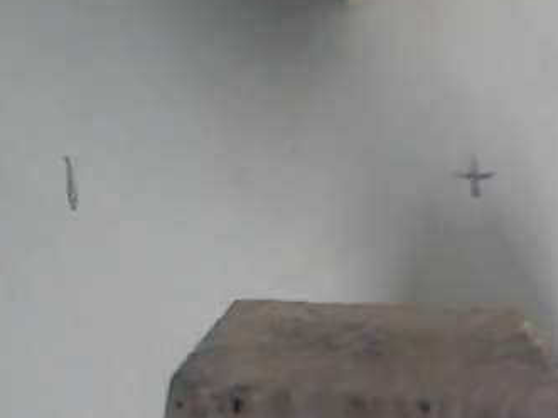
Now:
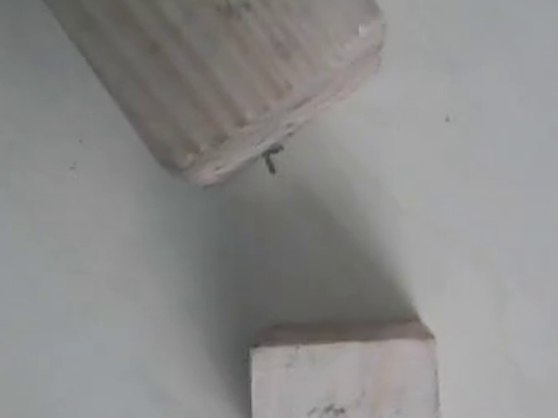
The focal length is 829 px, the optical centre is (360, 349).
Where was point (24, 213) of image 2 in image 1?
[237, 186]
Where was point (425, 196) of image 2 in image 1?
out of view
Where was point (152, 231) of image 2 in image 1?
[347, 229]
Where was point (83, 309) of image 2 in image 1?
[266, 285]
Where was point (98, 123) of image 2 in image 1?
[325, 121]
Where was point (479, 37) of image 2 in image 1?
out of view
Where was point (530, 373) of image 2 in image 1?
out of view
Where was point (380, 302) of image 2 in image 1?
[542, 343]
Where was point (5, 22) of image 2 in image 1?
[266, 13]
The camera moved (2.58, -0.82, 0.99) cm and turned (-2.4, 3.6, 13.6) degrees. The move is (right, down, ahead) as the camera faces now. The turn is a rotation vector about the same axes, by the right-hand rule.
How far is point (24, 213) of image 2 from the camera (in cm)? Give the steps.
Match in image 1: (237, 186)
Lens distortion: small
With the camera's turn undone = (237, 186) rotated by (2.4, -3.6, -13.6) degrees = (142, 188)
Shift in x = 142 - 24 = 118 px
Pixels from centre = 142 - 360 = -218 px
Depth = (focal length * move right - pixels from centre * move ahead) / shift = (829 * 2.58 - (-218) * 0.99) / 118 = (2138.82 - (-215.82)) / 118 = 2354.64 / 118 = 20.0 cm
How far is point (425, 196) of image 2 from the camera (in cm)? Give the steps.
Match in image 1: out of view, so can't triangulate
Depth ≈ 20.1 cm
